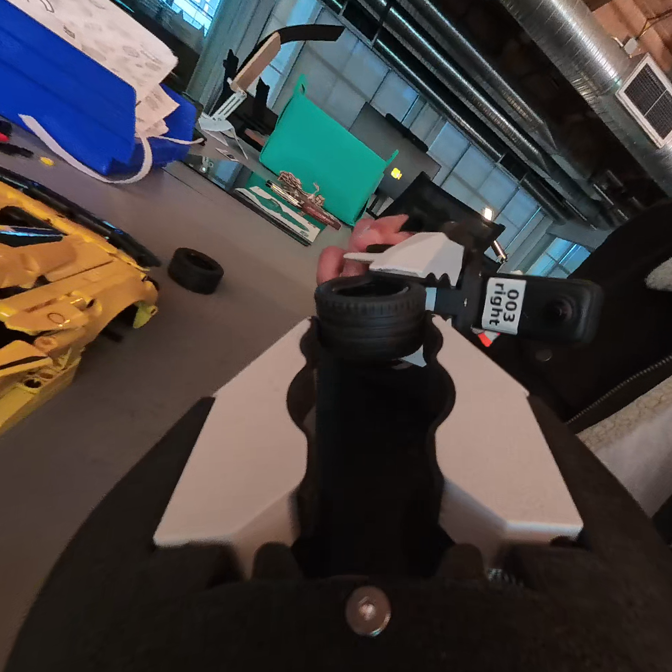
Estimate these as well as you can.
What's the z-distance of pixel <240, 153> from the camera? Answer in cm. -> Pixel <240, 153> sits about 128.8 centimeters away.
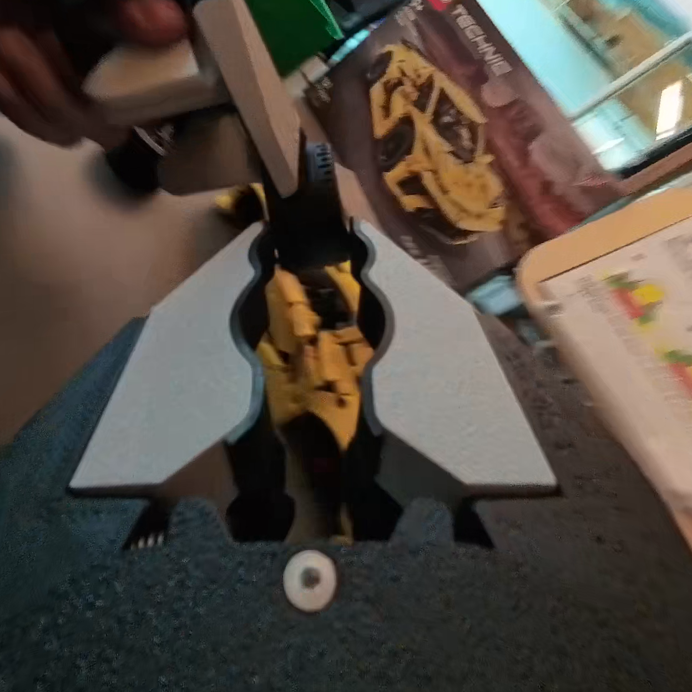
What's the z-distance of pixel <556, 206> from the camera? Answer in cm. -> Pixel <556, 206> sits about 52.9 centimeters away.
